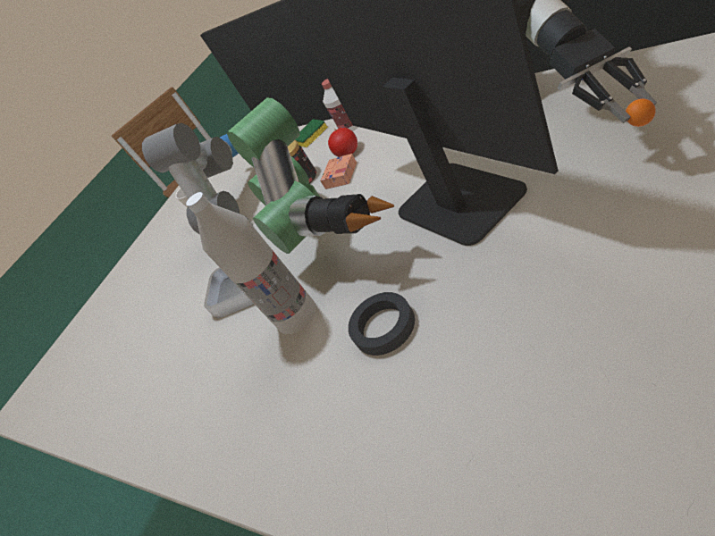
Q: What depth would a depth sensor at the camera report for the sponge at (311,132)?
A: approximately 144.0 cm
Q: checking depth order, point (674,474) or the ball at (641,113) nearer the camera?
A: point (674,474)
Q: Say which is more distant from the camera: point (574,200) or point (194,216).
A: point (194,216)
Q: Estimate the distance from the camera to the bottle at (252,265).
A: approximately 84.0 cm
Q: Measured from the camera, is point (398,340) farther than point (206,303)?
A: no
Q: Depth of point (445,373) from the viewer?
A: approximately 74.8 cm
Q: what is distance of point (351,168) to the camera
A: approximately 123.6 cm
